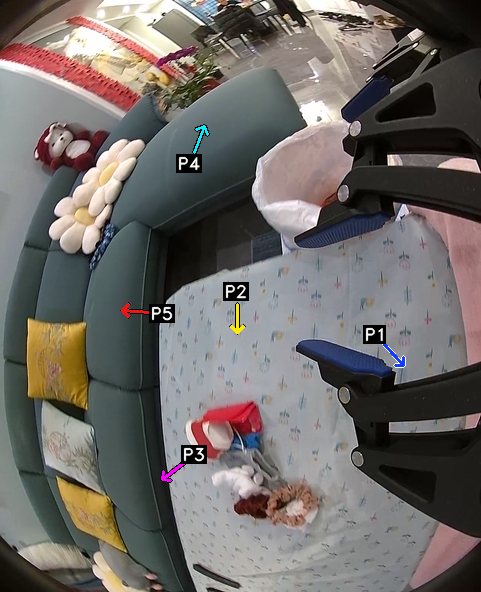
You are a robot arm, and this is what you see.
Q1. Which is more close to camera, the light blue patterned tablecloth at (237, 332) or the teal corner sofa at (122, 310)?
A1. The light blue patterned tablecloth, I think.

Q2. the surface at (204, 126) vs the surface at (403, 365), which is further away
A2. The surface at (204, 126) lies farther out.

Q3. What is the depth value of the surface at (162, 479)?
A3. Roughly 25.7 inches.

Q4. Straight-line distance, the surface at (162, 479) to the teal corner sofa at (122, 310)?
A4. Somewhere around 27.8 inches.

